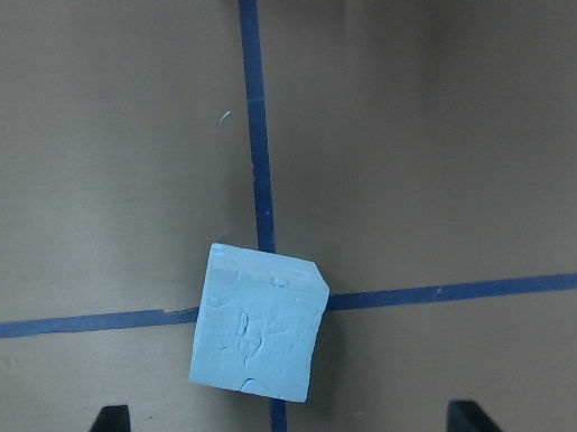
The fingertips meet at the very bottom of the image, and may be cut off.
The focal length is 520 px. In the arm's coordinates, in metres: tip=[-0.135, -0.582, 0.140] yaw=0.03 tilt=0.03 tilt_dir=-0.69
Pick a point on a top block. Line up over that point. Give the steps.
Top block: pixel (262, 303)
Going straight down, the gripper lands at: (267, 322)
Gap right in the picture: about -0.003 m
Gap up in the picture: about 0.009 m
Picture right, in the arm's axes = (cos(yaw), sin(yaw)) = (cos(0.03), sin(0.03)) = (1.000, 0.030)
Picture up, in the arm's axes = (-sin(yaw), cos(yaw)) = (-0.030, 1.000)
Move = gap right * picture right + gap up * picture up = -0.003 * (1.000, 0.030) + 0.009 * (-0.030, 1.000) = (-0.003, 0.009) m
New position = tip + move = (-0.135, -0.582) + (-0.003, 0.009) = (-0.138, -0.573) m
Distance to move = sqrt((-0.003)^2 + 0.009^2) = 0.009 m
Lined up before the move (within 0.02 m)? 0.009 < 0.02, so yes
